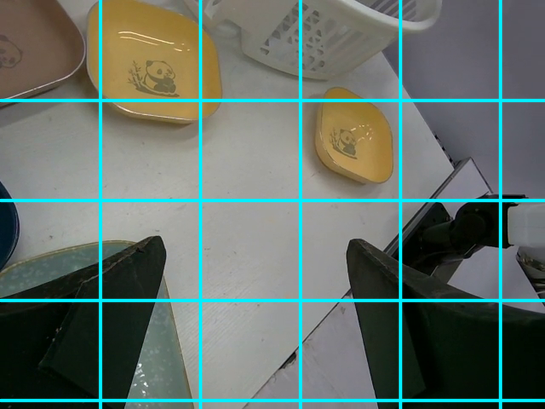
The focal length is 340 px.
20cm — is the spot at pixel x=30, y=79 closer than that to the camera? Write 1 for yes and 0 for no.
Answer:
0
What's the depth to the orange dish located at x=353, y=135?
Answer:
54.6cm
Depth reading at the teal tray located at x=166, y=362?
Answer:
29.8cm
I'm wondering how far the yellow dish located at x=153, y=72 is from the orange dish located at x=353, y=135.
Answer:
31.8cm
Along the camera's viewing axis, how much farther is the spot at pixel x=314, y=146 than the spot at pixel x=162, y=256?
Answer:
34.5cm
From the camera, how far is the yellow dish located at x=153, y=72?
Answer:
39.1cm
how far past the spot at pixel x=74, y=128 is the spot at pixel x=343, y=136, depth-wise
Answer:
20.1cm
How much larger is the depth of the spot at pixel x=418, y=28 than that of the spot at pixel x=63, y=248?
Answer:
11.6cm
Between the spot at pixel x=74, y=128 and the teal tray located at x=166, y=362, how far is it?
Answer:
24.4cm
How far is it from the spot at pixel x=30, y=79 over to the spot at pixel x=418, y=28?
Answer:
44.1cm
